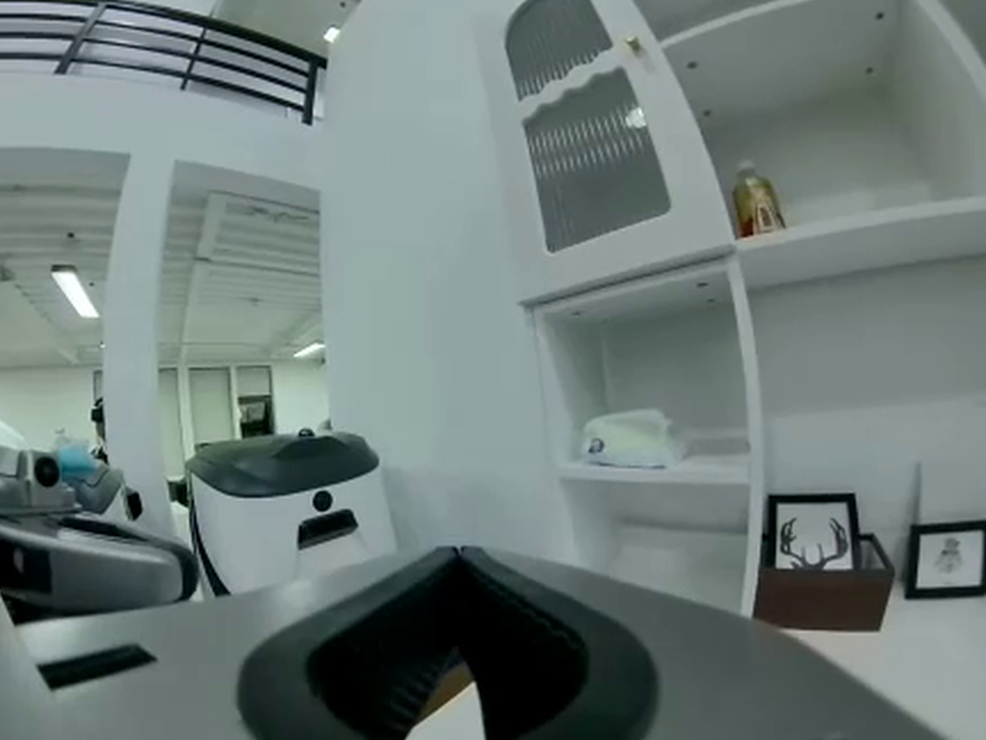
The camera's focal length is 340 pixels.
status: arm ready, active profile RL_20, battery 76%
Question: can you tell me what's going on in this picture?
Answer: a gripper's dark jaws are in the foreground of a white room with a shelving unit on the right, a white and dark grey machine on the left and a black railing up above.

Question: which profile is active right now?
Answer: RL_20

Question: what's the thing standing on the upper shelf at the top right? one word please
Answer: bottle

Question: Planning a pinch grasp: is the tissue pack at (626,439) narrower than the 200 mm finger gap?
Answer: Yes

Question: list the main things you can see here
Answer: gripper, white shelves, bottle, soft white pack, framed pictures, brown box, railing, ceiling lights

